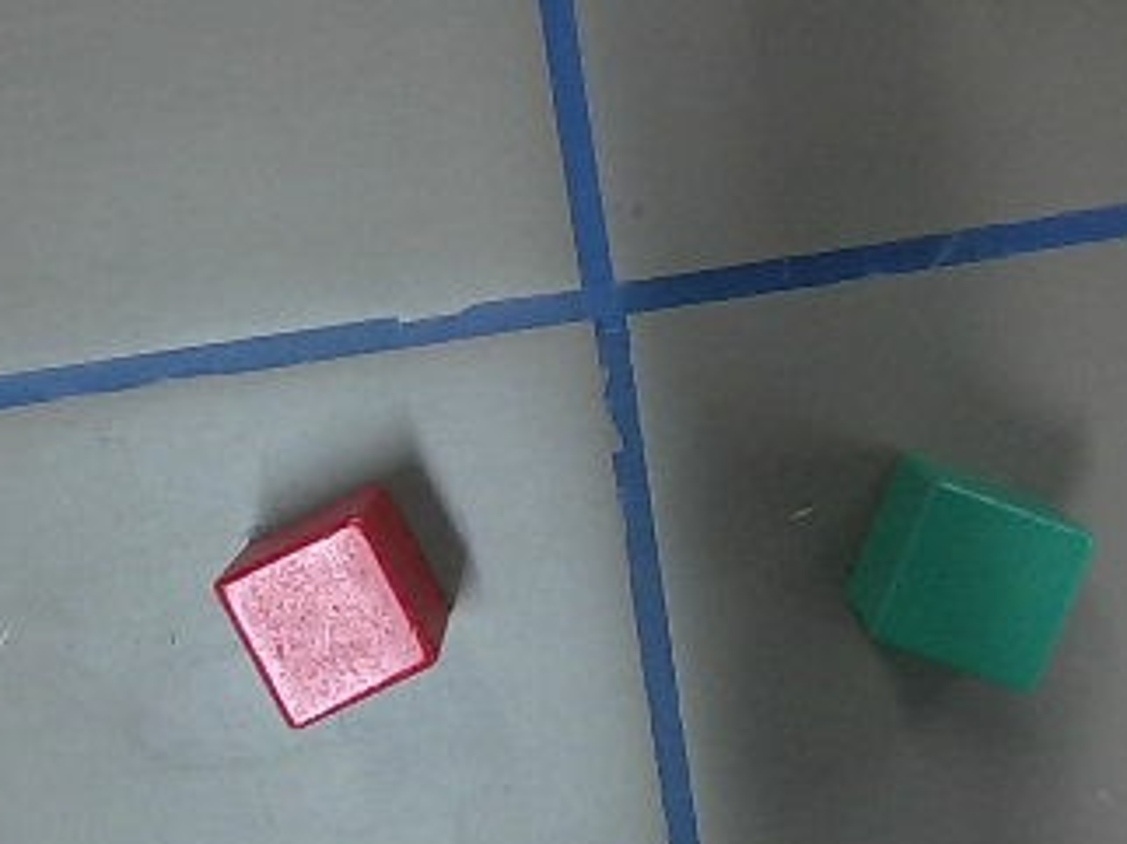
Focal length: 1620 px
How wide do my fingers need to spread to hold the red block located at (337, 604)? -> That'd be about 5.9 cm.
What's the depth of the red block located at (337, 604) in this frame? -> That's 46.3 cm.
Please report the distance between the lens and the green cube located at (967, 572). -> 46.2 cm or so.
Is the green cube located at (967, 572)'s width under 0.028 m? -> Nope
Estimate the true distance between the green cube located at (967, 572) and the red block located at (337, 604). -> Roughly 18.0 cm.
